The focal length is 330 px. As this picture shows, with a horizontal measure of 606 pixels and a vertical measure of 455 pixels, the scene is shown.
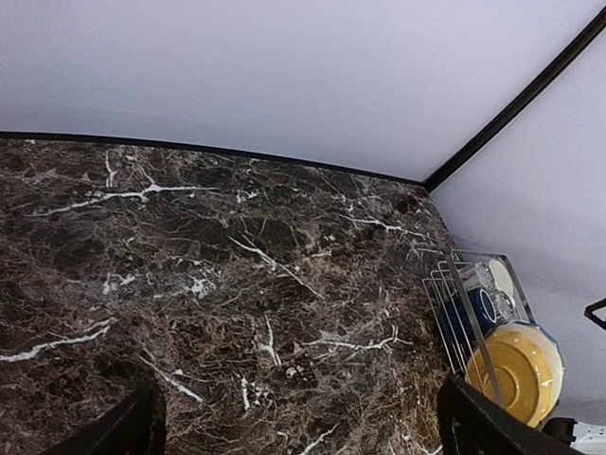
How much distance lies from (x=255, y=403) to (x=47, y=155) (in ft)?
1.44

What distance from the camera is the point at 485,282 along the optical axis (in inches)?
22.19

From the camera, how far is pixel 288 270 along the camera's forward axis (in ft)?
1.58

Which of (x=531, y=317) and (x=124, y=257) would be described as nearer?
(x=124, y=257)

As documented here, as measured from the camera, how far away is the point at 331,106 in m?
0.58

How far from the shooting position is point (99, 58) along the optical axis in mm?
344

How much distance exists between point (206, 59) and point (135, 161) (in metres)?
0.18

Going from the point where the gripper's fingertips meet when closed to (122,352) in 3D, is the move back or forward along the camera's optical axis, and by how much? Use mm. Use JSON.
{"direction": "forward", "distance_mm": 209}

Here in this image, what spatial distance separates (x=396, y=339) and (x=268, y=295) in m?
0.24

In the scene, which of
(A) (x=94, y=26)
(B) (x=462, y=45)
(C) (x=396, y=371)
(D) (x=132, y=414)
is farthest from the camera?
(B) (x=462, y=45)

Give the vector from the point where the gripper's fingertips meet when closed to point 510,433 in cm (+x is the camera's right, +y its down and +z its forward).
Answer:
(4.8, -0.6, -3.9)

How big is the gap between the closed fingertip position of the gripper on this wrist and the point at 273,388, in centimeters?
31.0

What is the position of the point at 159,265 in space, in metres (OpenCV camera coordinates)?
(-0.169, 0.046, 0.382)

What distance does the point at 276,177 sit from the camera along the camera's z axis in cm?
58.6

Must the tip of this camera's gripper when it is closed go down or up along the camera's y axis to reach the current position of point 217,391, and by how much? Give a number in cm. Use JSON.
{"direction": "down", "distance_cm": 13.1}

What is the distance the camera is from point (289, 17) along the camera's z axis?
39.4cm

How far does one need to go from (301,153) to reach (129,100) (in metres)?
0.36

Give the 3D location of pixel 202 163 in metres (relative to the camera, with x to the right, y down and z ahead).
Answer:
(-0.152, -0.106, 0.512)

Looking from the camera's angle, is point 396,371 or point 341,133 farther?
point 341,133

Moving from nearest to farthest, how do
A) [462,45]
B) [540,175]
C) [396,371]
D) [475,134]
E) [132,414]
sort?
1. [132,414]
2. [396,371]
3. [462,45]
4. [540,175]
5. [475,134]

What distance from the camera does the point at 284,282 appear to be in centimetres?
46.8

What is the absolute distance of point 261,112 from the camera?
1.767 feet

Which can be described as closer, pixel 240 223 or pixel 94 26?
pixel 94 26

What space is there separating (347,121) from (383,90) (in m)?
0.10

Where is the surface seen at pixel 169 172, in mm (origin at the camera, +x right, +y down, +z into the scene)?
(-193, -86, 468)

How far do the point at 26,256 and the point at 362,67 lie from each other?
57.7cm

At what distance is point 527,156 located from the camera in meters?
0.70
